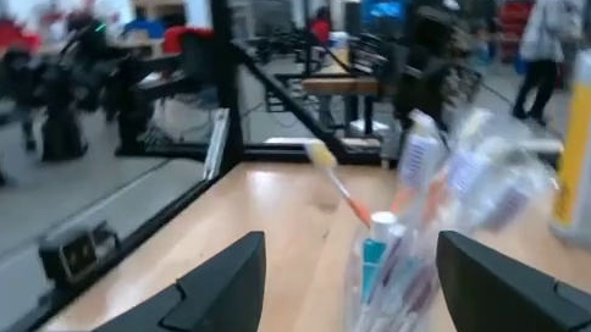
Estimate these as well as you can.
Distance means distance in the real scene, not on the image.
<question>How much is the distance from the point at 467,331 to the point at 230,241? A rough figure will do.</question>
<answer>17 inches or so.</answer>
<question>Taking depth into account, what's the distance between the point at 62,189 and the point at 55,214? A rough figure will do.</question>
<answer>They're about 18 inches apart.</answer>
<question>If you stretched a string from the point at 348,84 straight to the point at 83,310, how long would it be? A rough figure will do.</question>
<answer>I'd say 66 inches.</answer>
<question>distance camera the point at 62,189
A rough figure will do.</question>
<answer>Looks like 119 inches.</answer>
